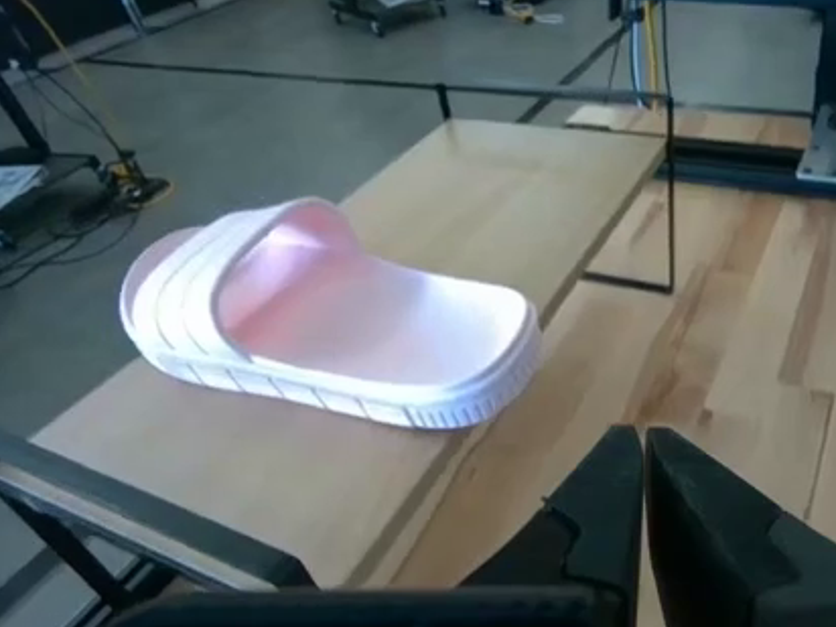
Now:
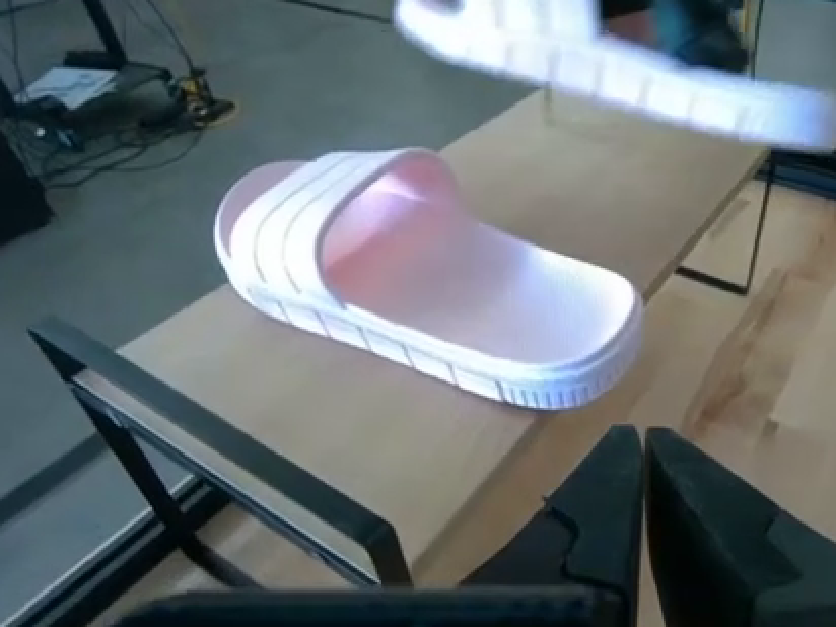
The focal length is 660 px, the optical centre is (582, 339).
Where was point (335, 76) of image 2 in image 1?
[267, 139]
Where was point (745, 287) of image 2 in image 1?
[669, 285]
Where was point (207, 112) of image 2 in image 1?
[142, 193]
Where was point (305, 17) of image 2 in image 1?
[229, 85]
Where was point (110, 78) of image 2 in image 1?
[35, 172]
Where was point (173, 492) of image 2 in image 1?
[116, 574]
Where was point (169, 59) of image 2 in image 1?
[95, 146]
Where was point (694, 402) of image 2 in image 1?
[631, 402]
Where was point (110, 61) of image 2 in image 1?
[34, 156]
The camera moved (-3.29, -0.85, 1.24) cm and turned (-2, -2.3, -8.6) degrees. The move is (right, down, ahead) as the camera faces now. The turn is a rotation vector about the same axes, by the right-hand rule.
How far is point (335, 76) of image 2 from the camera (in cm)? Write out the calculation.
Match in image 1: (267, 139)
Lens distortion: small
With the camera's turn undone = (267, 139) rotated by (2, 2.3, 8.6) degrees = (330, 74)
Parallax in x = 330 − 335 = -5 px, too small to triangulate
Depth by eye ≈ 325.8 cm
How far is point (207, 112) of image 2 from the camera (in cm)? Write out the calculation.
Match in image 1: (142, 193)
Lens distortion: small
With the camera's turn undone = (142, 193) rotated by (2, 2.3, 8.6) degrees = (203, 111)
Parallax in x = 203 − 207 = -4 px, too small to triangulate
Depth by eye ≈ 288.6 cm
